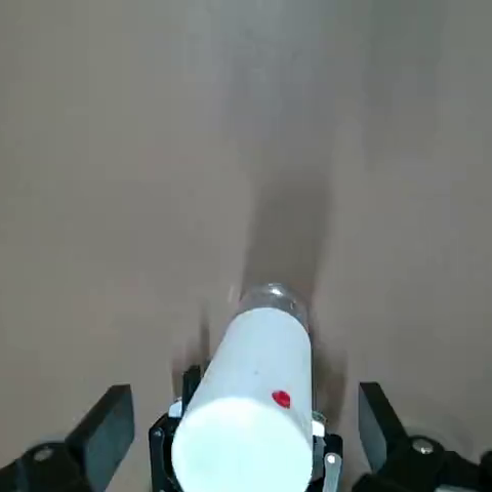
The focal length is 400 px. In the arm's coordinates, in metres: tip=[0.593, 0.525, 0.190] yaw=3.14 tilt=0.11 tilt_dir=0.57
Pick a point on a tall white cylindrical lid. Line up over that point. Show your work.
Tall white cylindrical lid: at (243, 438)
Spot straight below the gripper: (281, 275)
Error right in the image ≈ -0.003 m
Error up in the image ≈ -0.023 m
Image right, in the arm's axes = (cos(yaw), sin(yaw)) = (cos(3.14), sin(3.14)) = (-1.000, 0.002)
Image up, in the arm's axes = (-sin(yaw), cos(yaw)) = (-0.002, -1.000)
Move = error right × image right + error up × image up = -0.003 × (-1.000, 0.002) + (-0.023) × (-0.002, -1.000) = (0.003, 0.023) m
New position = tip + move = (0.593, 0.525) + (0.003, 0.023) = (0.596, 0.548) m
Length of the move = √(0.003² + 0.023²) = 0.023 m
Lined up before moving (within 0.02 m)? 0.023 ≥ 0.02, so no
